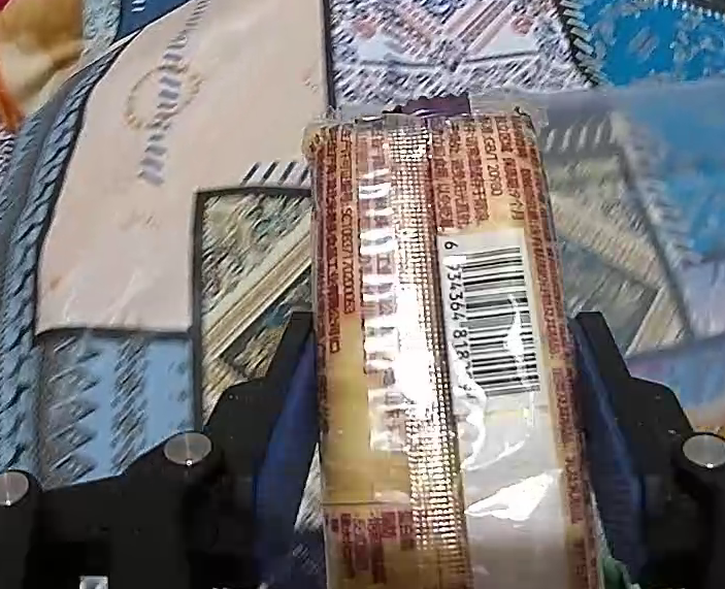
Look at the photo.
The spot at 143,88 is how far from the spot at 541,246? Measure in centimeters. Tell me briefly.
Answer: Straight line: 33.9 cm.
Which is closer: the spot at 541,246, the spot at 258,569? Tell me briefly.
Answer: Should be the spot at 258,569.
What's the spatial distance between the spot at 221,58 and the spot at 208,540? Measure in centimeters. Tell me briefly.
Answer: Straight line: 35.6 cm.
